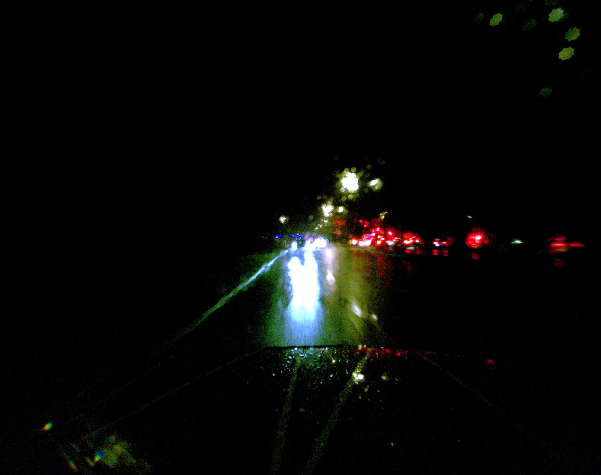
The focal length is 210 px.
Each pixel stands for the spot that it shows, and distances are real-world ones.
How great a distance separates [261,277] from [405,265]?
8.58 metres

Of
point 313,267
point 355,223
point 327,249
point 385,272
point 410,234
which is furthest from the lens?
point 410,234

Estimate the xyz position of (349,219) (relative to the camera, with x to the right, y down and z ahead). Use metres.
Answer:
(11.95, -5.12, 52.48)

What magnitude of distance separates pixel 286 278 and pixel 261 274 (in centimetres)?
194

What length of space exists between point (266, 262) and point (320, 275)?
5.17m

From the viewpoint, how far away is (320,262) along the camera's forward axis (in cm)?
1553

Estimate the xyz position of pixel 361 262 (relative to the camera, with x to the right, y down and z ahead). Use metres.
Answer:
(4.19, 1.59, 14.74)

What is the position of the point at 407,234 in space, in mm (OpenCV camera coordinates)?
(28163, -1458, 56294)

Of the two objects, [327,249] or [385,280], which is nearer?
[385,280]

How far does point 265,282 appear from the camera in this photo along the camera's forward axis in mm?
8518

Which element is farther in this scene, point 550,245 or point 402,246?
point 402,246

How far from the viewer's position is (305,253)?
22.3m

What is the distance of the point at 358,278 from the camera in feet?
28.7

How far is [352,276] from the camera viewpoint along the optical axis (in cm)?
931

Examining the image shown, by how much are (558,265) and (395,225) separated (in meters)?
50.2

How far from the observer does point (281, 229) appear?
6102 cm

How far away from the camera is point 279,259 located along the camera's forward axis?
18.3m

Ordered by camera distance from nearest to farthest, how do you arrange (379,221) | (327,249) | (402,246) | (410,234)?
(402,246) < (327,249) < (410,234) < (379,221)

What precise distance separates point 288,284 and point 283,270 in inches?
142

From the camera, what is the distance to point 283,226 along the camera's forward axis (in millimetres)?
62838

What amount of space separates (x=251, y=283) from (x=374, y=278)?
198 inches

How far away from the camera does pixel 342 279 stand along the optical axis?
8.72 meters

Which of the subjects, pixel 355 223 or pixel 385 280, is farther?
pixel 355 223
